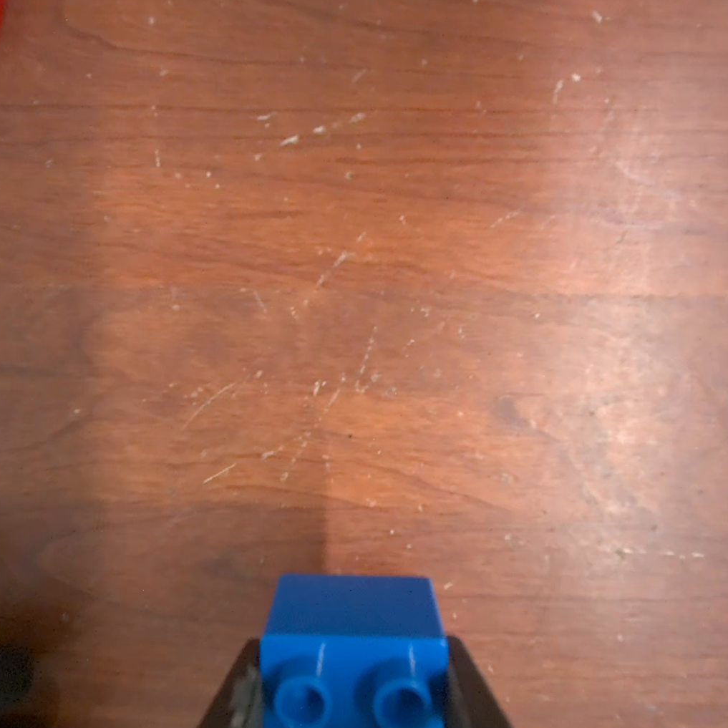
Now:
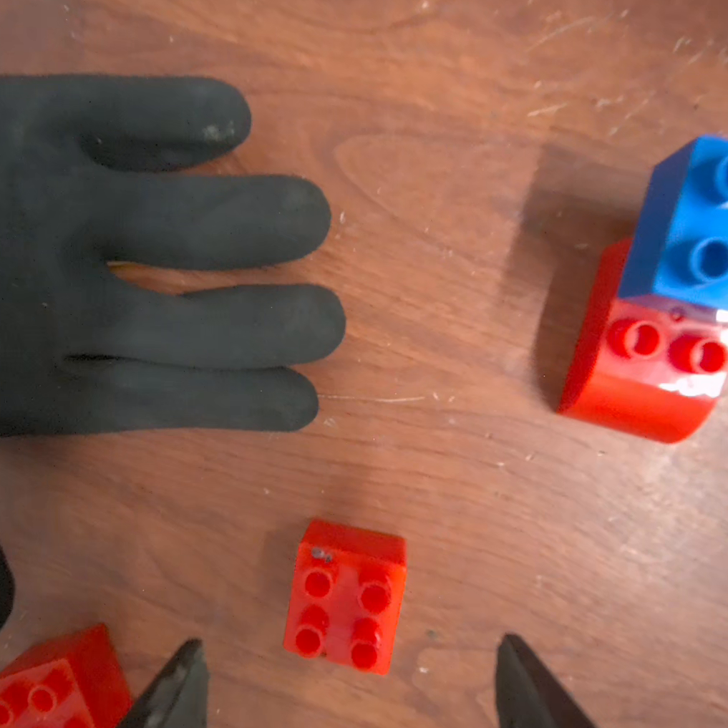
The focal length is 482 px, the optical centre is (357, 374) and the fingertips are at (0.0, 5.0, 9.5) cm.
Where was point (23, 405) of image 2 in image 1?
out of view
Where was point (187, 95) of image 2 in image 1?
out of view
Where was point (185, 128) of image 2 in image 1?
out of view
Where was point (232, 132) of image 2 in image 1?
out of view
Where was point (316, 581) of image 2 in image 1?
out of view
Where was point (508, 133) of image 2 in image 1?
[192, 502]
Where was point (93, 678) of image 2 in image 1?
out of view
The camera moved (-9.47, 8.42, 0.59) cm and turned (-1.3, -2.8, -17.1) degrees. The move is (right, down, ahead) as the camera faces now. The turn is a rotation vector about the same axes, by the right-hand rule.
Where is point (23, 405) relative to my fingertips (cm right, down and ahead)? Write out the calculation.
In image 1: out of view, so can't triangulate
Estimated depth ≈ 14.2 cm
Right of the camera = (x − centre x) × depth / focal length = (23 − 357) × 14.2 / 482 = -9.8 cm
Down from the camera = (y − centre y) × depth / focal length = (405 − 374) × 14.2 / 482 = 0.9 cm
From the fingertips = (right, down, depth) − fingertips = (-9.8, 0.9, 14.2) − (0.0, 5.0, 9.5) = (-9.8, -4.1, 4.7) cm
Would the fingertips close on that exact spot? no
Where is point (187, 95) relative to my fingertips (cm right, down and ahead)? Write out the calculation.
In image 1: out of view, so can't triangulate
Estimated depth ≈ 13.2 cm
Right of the camera ≈ -4.6 cm
Down from the camera ≈ -7.2 cm
From the fingertips = (right, down, depth) − fingertips = (-4.6, -7.2, 13.2) − (0.0, 5.0, 9.5) = (-4.6, -12.2, 3.7) cm
Would the fingertips close on that exact spot? no
